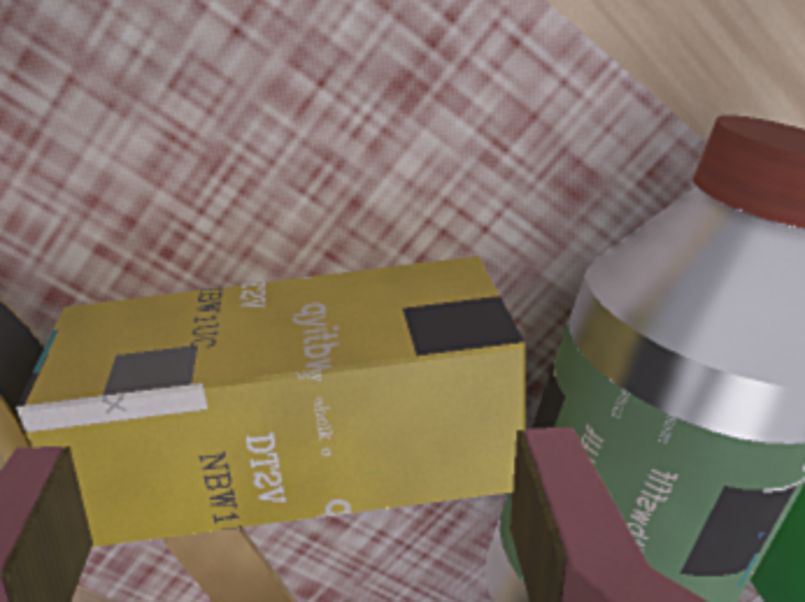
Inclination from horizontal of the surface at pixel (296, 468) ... 0°
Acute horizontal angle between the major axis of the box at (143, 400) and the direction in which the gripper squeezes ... 3°
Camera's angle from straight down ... 30°
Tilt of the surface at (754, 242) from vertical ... 44°
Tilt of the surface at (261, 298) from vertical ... 0°
